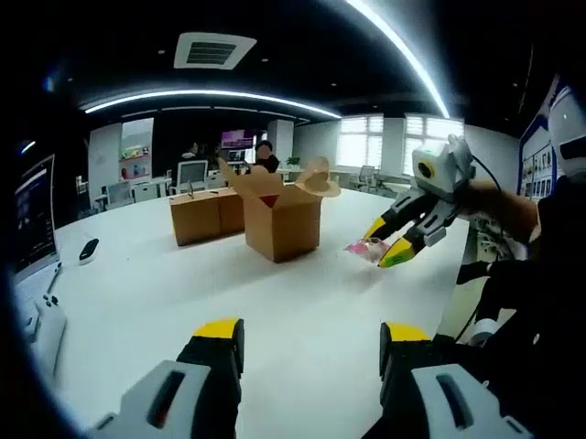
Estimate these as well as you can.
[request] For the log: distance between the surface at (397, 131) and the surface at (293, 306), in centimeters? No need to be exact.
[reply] 498 cm.
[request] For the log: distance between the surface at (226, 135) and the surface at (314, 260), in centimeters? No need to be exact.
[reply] 335 cm.
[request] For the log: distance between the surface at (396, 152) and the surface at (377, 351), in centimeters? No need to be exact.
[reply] 488 cm.
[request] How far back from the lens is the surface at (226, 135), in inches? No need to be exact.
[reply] 110 in.
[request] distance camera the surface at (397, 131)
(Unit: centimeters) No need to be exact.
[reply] 384 cm.
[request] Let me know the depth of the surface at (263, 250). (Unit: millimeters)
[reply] 296 mm.
